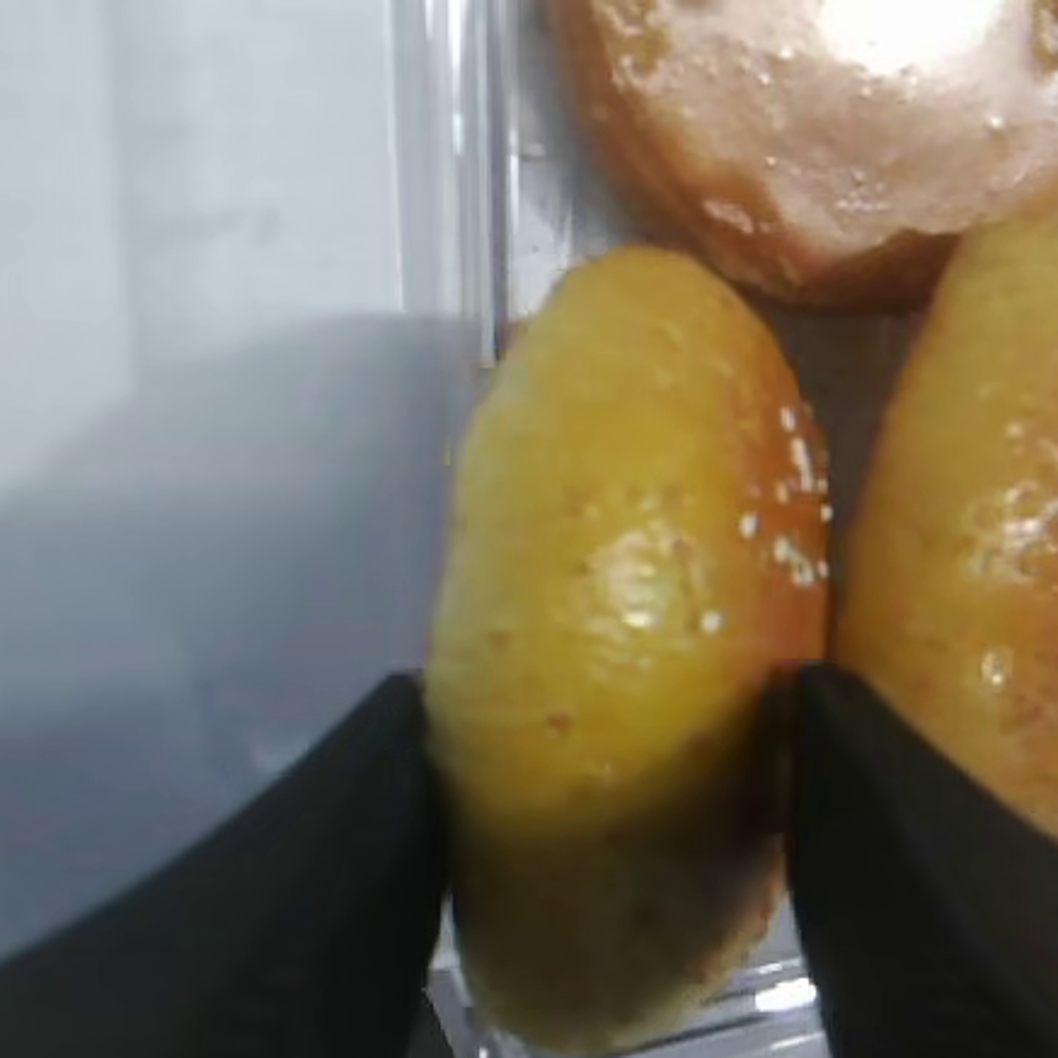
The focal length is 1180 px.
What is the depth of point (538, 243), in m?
0.177
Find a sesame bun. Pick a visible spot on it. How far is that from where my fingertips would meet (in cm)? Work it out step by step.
Where the fingertips would meet: pixel (619, 799), depth ≈ 12.1 cm
Sesame bun: pixel (621, 584), depth ≈ 10.4 cm
Forward = object depth - fingertip depth = 10.4 - 12.1 = -1.7 cm
Right of the fingertips ≈ 0.0 cm
Down from the fingertips ≈ -2.3 cm
Distance = √(forward² + right² + down²) = √((-1.7)² + 0.0² + (-2.3)²) = 2.9 cm
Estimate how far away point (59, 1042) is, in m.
0.056
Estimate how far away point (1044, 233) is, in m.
0.155
